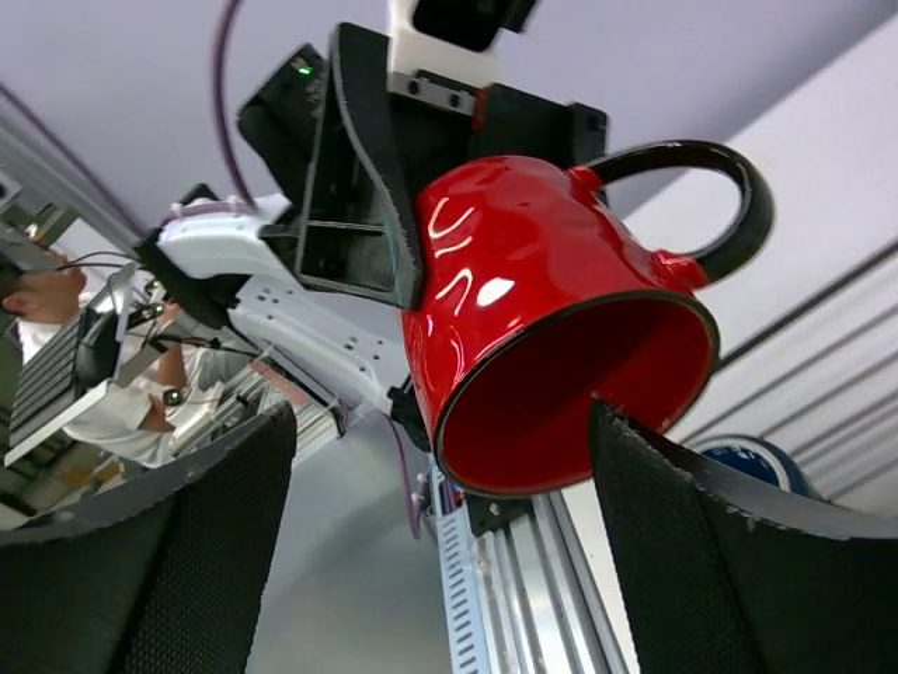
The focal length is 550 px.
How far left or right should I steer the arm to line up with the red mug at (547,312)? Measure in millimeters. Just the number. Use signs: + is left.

-26

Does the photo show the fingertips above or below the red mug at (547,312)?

below

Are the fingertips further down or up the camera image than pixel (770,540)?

up

